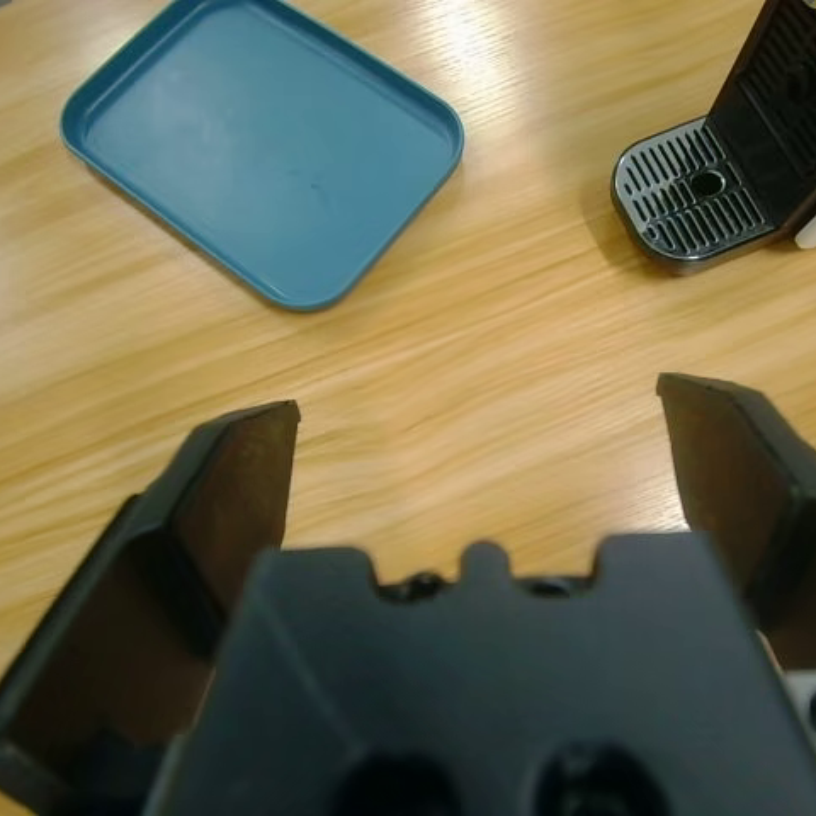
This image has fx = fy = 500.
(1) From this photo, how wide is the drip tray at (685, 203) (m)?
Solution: 0.070 meters
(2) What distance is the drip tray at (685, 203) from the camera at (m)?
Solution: 0.290 meters
